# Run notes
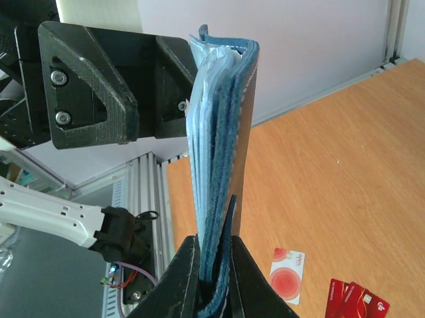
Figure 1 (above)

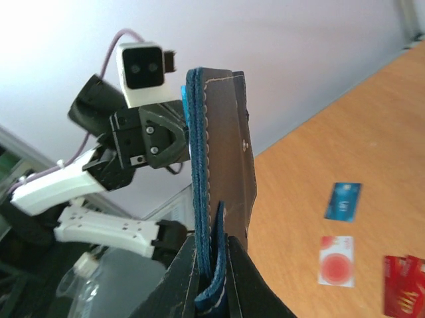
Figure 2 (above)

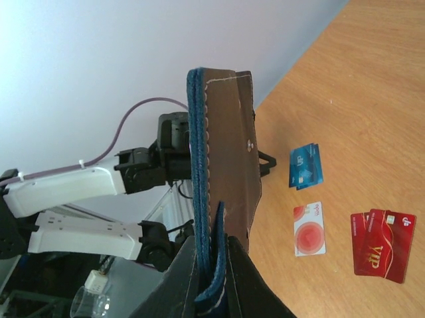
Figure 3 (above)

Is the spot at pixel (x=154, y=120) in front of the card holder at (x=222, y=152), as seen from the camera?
no
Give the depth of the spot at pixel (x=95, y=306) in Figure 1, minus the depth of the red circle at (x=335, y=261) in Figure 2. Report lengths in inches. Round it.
4 inches
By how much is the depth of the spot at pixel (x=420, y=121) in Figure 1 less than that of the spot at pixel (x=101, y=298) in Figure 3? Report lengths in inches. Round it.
13 inches
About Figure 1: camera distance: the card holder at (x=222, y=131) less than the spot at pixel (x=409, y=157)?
yes
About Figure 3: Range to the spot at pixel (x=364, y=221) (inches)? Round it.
14 inches
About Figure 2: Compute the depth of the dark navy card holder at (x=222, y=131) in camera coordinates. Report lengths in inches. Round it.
4 inches
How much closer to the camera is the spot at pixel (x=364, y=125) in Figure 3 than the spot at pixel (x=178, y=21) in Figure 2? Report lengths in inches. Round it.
7 inches
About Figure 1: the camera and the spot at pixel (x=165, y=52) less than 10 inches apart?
yes
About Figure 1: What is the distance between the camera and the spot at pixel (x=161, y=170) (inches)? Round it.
29 inches
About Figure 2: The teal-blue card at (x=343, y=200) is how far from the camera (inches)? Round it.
20 inches
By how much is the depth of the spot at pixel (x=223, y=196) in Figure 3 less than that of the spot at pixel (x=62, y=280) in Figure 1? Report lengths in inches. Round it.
20 inches
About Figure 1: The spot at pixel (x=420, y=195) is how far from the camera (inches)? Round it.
18 inches
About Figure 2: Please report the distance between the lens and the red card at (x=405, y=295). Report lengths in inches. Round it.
14 inches
